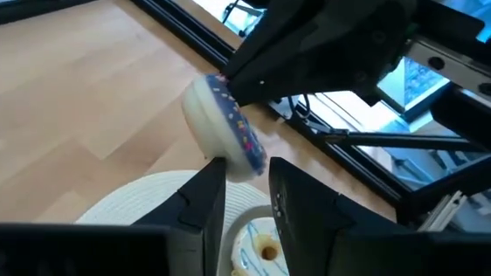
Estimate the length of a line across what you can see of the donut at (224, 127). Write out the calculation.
True size ≈ 2.1 cm
Edge pixels: (197, 143), (244, 117)
Size in the image = √((244 - 197)² + (143 - 117)²) = 54 px
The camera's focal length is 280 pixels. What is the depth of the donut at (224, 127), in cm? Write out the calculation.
Distance = focal length × true size / size in the image = 280 × 2.1 / 54 = 10.9 cm
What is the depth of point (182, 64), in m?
0.541
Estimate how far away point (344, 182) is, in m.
0.554
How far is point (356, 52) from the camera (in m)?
0.140
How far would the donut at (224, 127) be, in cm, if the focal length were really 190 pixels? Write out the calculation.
Distance = focal length × true size / size in the image = 190 × 2.1 / 54 = 7.4 cm
